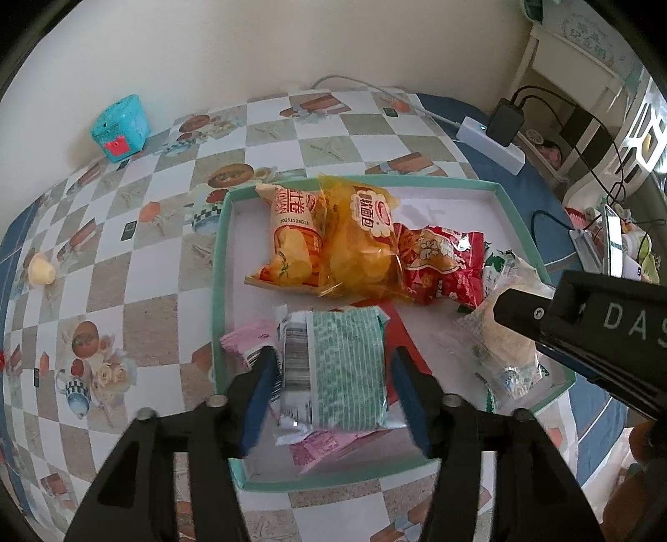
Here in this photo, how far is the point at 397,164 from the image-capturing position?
268 mm

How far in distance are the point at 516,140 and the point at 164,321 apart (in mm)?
629

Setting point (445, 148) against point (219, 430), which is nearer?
point (219, 430)

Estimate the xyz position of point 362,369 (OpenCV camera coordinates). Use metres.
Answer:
(0.015, 0.041, 0.122)

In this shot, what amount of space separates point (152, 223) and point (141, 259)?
1.78 inches

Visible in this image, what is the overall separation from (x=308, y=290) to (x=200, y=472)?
0.458ft

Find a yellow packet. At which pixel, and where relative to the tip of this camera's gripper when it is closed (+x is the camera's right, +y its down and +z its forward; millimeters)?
[363,246], offset (19, -60, 28)

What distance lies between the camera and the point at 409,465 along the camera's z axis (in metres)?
0.134

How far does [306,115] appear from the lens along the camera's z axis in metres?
0.307

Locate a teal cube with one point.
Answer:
(121,127)

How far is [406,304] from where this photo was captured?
19.6 cm

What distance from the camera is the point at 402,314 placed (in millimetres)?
193

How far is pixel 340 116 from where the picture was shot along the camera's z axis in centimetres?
30.9

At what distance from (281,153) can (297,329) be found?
23.2cm

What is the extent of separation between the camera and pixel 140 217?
0.225 metres

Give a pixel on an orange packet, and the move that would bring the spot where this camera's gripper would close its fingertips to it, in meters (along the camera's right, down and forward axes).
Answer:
(292, 238), offset (-0.027, -0.067, 0.038)

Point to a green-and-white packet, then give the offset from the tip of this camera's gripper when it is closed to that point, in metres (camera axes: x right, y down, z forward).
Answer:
[342,367], offset (0.005, 0.004, -0.011)

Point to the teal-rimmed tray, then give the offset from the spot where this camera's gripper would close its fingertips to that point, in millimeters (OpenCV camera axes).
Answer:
(219, 267), offset (-85, -49, 49)

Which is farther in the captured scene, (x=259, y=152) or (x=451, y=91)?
(x=451, y=91)

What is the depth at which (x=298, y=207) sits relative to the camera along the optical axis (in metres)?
0.179

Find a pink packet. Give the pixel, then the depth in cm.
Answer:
(246, 338), 15.1 cm

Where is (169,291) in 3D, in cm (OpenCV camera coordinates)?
(-14.3, 0.4, 19.4)

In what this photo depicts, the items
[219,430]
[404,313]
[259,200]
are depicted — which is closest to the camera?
[219,430]
